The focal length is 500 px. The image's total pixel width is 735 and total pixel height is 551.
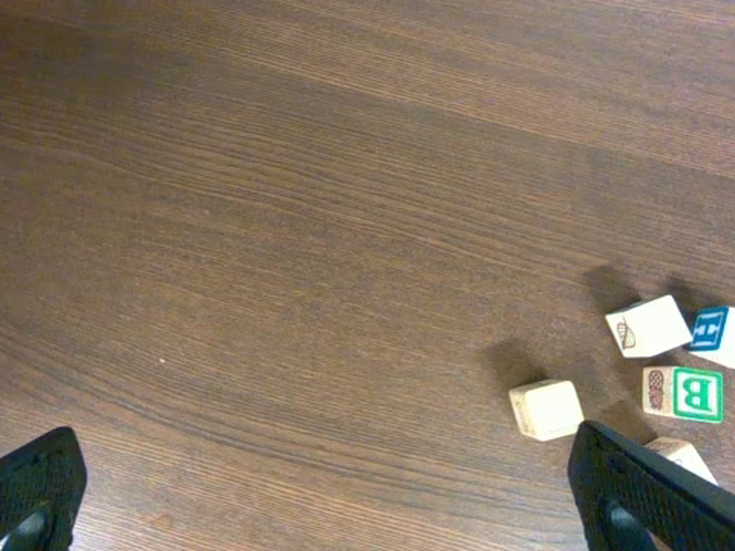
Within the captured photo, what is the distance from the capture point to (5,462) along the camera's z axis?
0.07m

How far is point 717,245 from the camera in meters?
0.36

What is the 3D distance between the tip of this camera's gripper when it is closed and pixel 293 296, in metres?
0.25

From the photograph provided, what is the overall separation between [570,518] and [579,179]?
22.9 cm

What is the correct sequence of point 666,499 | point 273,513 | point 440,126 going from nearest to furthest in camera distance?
point 666,499 < point 273,513 < point 440,126

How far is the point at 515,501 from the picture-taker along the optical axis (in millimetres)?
323

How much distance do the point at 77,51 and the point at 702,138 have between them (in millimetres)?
476

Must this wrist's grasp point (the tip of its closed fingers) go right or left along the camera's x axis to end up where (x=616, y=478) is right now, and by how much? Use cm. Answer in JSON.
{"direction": "right", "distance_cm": 4.9}

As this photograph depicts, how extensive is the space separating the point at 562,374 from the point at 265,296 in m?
0.21

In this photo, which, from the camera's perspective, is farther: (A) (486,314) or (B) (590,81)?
(B) (590,81)

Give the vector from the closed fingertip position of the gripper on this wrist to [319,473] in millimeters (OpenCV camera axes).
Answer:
(-23, 94, 224)

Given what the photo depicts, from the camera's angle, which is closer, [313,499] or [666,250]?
[313,499]

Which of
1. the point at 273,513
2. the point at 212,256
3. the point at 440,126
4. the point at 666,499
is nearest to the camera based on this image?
the point at 666,499

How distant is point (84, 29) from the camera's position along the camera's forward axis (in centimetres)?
37.2

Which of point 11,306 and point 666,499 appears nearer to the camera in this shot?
point 666,499

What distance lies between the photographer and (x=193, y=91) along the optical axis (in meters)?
0.37

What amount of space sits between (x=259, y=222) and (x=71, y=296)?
14.1cm

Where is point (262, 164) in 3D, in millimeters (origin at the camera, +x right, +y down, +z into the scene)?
(-77, -81, 358)

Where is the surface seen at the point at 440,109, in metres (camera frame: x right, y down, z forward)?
(0.053, -0.123, 0.374)

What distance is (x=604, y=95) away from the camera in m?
0.38

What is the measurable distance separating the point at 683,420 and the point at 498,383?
0.403ft

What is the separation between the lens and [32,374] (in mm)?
319

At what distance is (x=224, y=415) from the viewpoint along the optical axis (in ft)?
1.06

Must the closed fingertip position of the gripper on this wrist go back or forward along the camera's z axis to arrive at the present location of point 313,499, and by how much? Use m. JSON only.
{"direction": "forward", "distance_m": 0.221}

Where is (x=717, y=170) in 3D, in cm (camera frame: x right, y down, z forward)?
(25.2, -7.6, 37.6)

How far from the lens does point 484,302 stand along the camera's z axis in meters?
0.35

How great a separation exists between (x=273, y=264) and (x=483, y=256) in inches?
5.76
